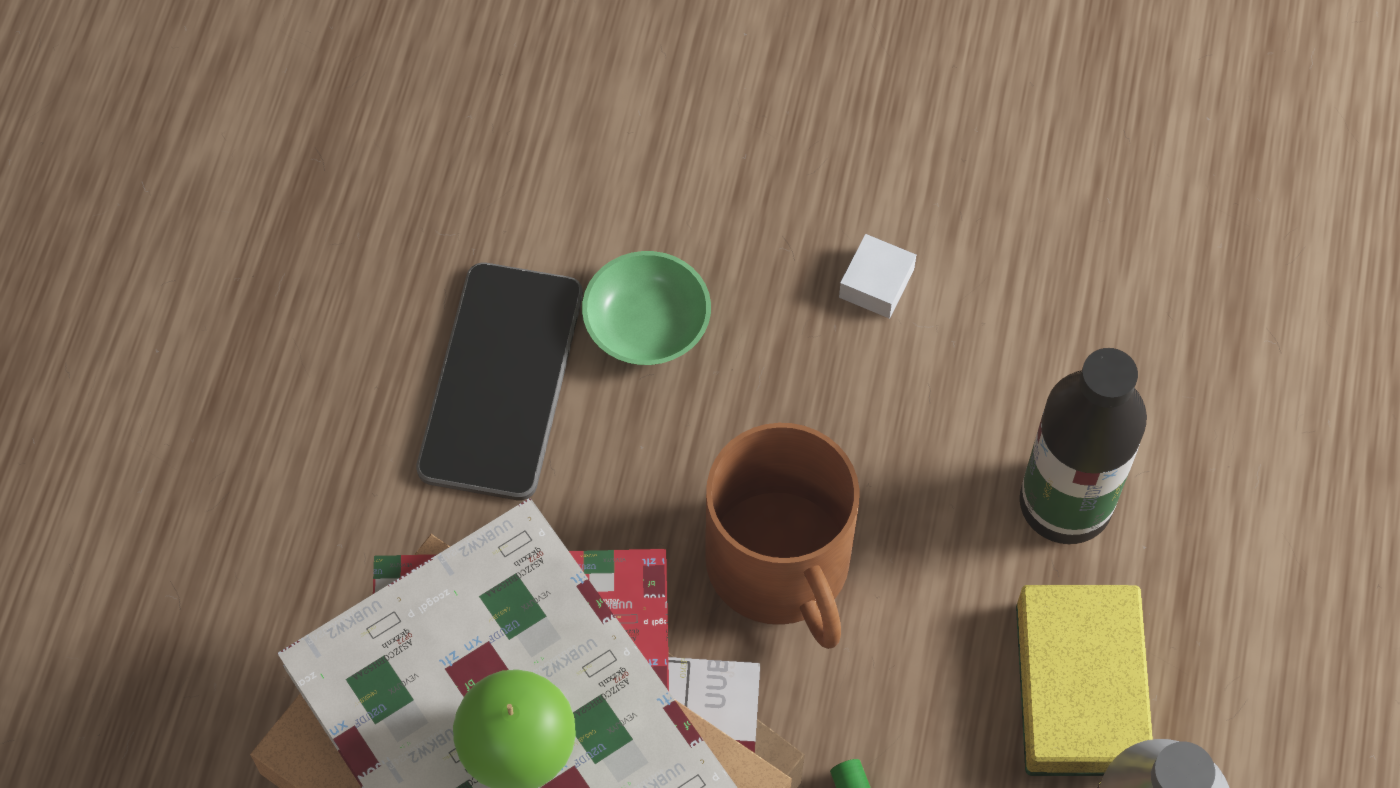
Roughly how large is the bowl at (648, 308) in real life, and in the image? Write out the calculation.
Real size ≈ 7.9 cm
Edge pixels: (582, 308), (710, 308)
Size in the image = 710 - 582 = 128 px
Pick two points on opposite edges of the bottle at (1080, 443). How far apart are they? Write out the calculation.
Real size ≈ 5.5 cm
Edge pixels: (1038, 430), (1133, 460)
Size in the image = √((1133 - 1038)² + (460 - 430)²) = 100 px
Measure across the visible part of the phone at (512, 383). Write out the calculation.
Real size ≈ 7.4 cm
Edge pixels: (442, 366), (558, 395)
Size in the image = √((558 - 442)² + (395 - 366)²) = 120 px
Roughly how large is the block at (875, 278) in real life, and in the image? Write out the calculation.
Real size ≈ 4.3 cm
Edge pixels: (864, 307), (890, 244)
Size in the image = √((890 - 864)² + (307 - 244)²) = 68 px
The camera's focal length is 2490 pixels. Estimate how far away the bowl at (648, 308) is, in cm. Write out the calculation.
Distance = focal length × real size / size in the image = 2490 × 7.9 / 128 = 153.7 cm
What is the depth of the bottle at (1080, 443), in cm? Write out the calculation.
Distance = focal length × real size / size in the image = 2490 × 5.5 / 100 = 136.9 cm
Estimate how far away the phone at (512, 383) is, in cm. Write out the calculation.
Distance = focal length × real size / size in the image = 2490 × 7.4 / 120 = 153.6 cm
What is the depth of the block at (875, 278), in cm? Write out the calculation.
Distance = focal length × real size / size in the image = 2490 × 4.3 / 68 = 157.5 cm
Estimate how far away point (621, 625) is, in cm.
131.5
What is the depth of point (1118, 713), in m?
1.414
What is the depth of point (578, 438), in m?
1.521
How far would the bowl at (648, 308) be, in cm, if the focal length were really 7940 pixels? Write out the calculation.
Distance = focal length × real size / size in the image = 7940 × 7.9 / 128 = 490.0 cm
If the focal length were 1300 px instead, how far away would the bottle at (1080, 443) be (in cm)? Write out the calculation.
Distance = focal length × real size / size in the image = 1300 × 5.5 / 100 = 71.5 cm
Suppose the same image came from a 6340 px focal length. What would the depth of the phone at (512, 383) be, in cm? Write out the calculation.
Distance = focal length × real size / size in the image = 6340 × 7.4 / 120 = 391.0 cm
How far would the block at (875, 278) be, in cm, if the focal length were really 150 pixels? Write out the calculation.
Distance = focal length × real size / size in the image = 150 × 4.3 / 68 = 9.5 cm
